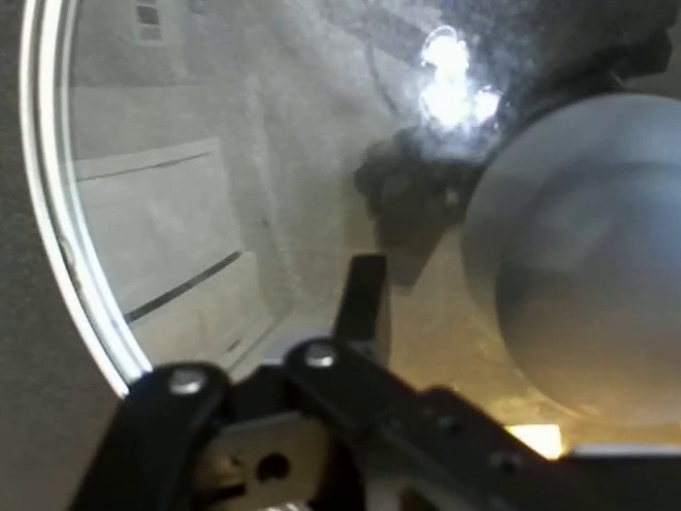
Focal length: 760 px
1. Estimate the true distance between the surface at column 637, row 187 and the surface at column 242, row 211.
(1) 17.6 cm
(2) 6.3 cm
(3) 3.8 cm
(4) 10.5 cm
(4) 10.5 cm
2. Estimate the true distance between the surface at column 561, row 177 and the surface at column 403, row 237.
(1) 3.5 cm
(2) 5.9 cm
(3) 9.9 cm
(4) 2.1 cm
(2) 5.9 cm
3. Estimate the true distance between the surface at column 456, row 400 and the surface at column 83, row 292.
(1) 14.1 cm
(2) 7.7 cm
(1) 14.1 cm
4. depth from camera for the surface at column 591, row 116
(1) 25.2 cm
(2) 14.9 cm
(2) 14.9 cm
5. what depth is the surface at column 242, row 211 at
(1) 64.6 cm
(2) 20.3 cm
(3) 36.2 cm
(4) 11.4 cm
(2) 20.3 cm
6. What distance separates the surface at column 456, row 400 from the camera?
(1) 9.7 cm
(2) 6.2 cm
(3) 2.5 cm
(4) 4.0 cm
(1) 9.7 cm
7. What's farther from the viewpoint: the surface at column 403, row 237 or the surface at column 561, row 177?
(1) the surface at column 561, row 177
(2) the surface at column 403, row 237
(2) the surface at column 403, row 237
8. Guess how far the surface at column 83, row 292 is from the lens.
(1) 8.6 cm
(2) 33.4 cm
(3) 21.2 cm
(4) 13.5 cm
(3) 21.2 cm
